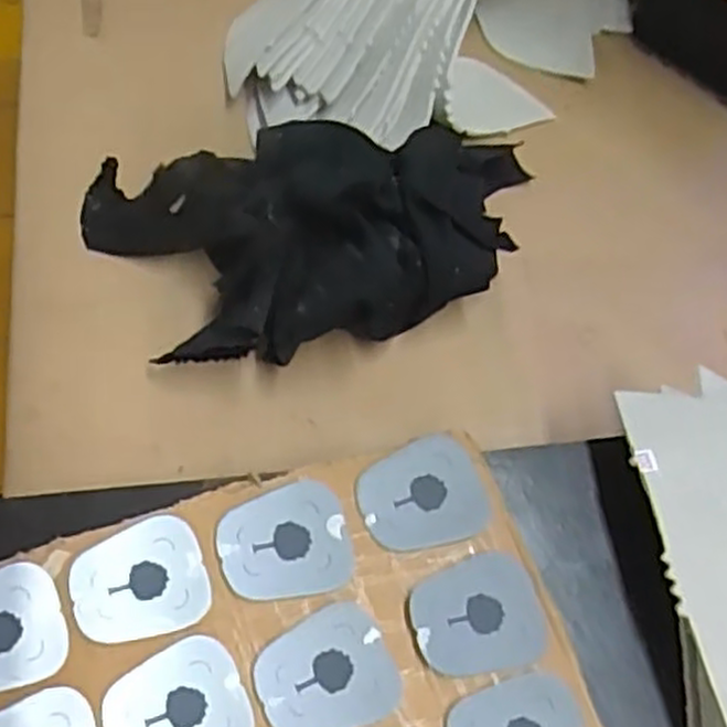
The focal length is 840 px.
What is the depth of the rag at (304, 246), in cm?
29.5
